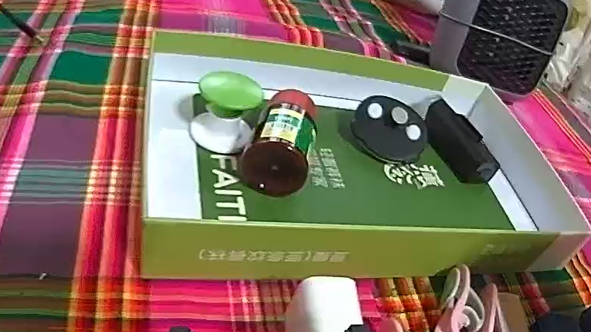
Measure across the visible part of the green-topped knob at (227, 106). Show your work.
True size ≈ 4.2 cm
Endpoints: (217, 153), (235, 72)
Size in the image = √((235 - 217)² + (153 - 72)²) = 83 px
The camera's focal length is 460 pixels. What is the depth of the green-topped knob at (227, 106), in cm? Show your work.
Distance = focal length × true size / size in the image = 460 × 4.2 / 83 = 23.3 cm
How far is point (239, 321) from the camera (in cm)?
17.4
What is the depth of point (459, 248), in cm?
19.5
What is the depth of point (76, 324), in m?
0.156
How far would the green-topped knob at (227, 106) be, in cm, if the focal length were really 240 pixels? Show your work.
Distance = focal length × true size / size in the image = 240 × 4.2 / 83 = 12.1 cm
